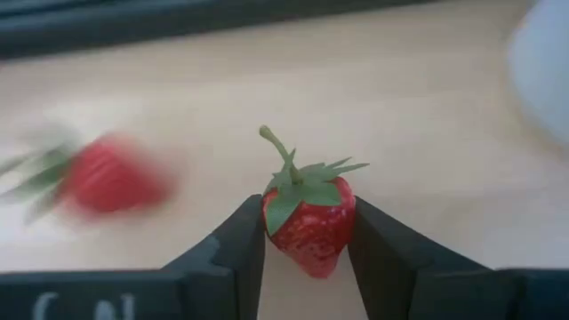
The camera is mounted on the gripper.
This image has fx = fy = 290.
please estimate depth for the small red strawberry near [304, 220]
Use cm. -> 8.7cm
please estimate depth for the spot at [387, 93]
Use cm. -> 13.3cm
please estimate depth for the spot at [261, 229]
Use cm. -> 8.5cm
